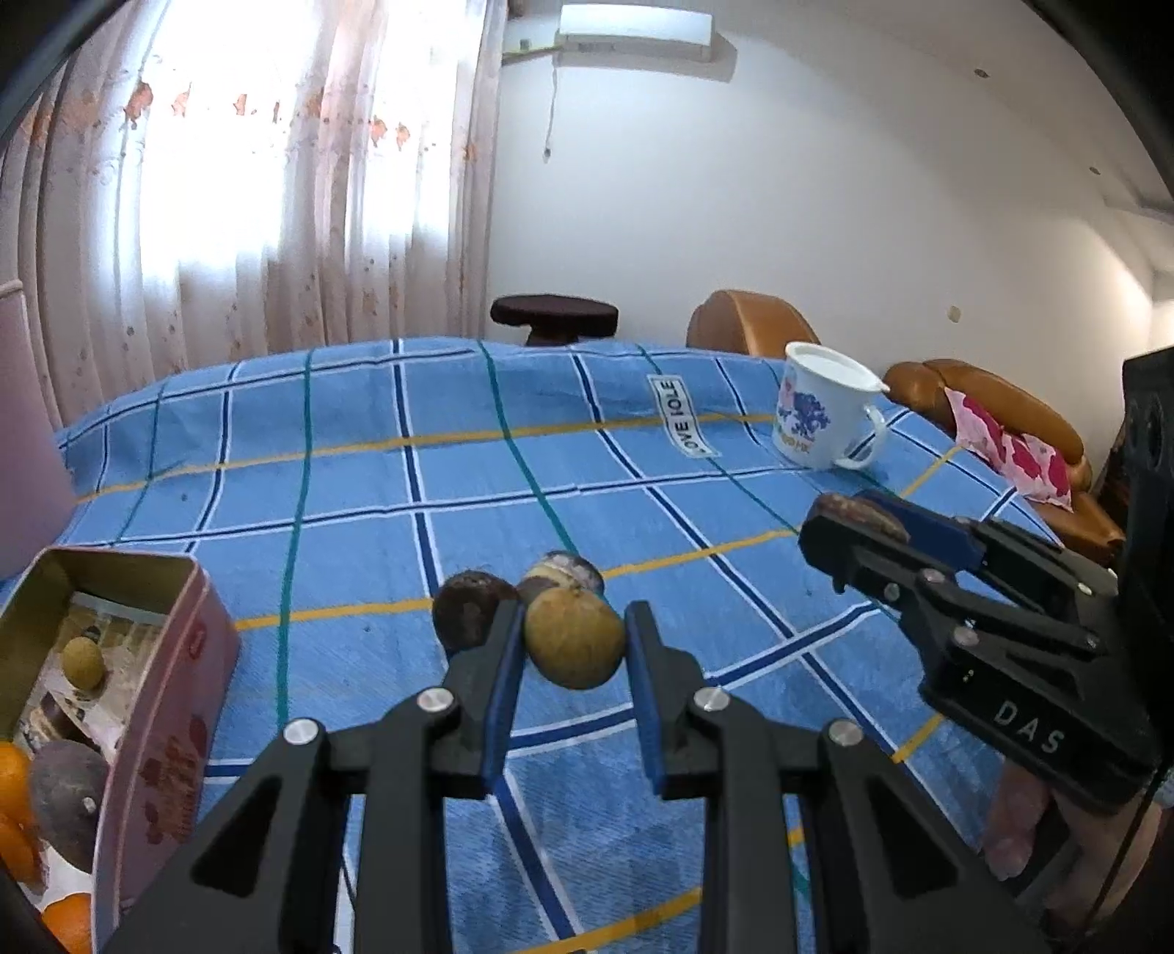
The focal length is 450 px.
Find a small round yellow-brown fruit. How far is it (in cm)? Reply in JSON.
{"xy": [572, 630], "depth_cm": 10.8}
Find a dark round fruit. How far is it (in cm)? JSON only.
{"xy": [467, 601], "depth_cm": 16.8}
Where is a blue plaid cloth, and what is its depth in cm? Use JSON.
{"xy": [332, 481], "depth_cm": 27.3}
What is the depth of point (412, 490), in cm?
27.6
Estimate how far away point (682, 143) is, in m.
1.76
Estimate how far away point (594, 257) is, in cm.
218.4
